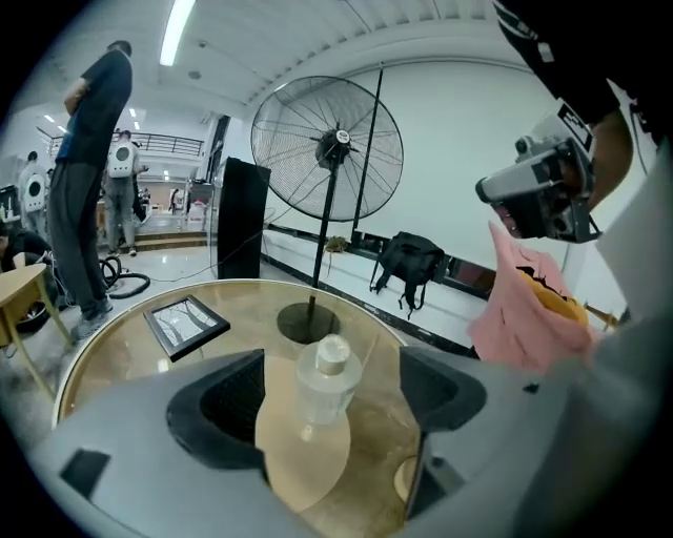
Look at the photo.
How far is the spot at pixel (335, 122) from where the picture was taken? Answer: 25.8 inches
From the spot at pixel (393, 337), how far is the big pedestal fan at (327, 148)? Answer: 33.0 inches
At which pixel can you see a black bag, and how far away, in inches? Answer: (409, 257), 43.0 inches
